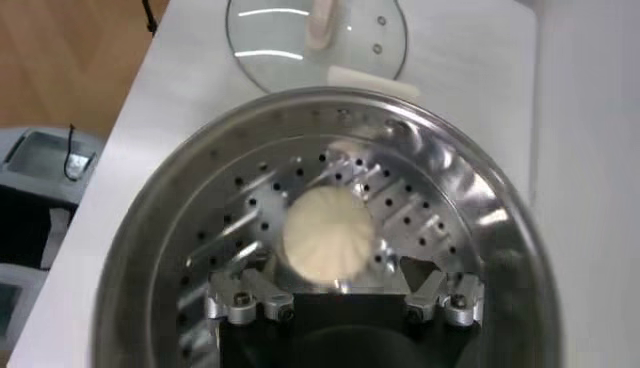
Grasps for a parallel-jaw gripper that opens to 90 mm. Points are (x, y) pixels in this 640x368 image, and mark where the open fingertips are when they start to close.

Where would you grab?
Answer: [[291, 194], [363, 279]]

